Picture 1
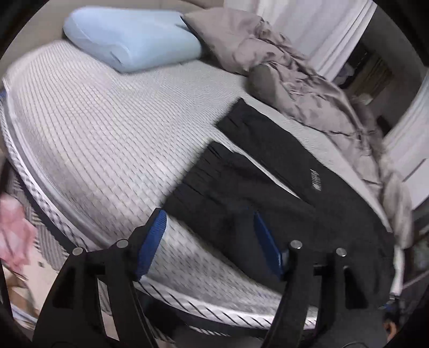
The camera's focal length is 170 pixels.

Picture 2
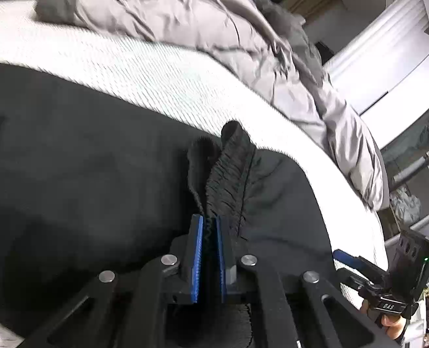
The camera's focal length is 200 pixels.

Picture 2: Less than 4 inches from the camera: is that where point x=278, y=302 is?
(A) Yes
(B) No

A

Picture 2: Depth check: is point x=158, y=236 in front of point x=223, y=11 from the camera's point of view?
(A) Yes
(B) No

A

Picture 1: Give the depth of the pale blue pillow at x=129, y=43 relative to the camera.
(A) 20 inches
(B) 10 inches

B

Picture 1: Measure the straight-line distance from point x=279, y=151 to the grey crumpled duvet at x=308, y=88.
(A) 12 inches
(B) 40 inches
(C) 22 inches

C

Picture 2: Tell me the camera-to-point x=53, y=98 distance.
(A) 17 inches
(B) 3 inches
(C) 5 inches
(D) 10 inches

C

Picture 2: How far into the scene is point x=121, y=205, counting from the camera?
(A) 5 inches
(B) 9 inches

A

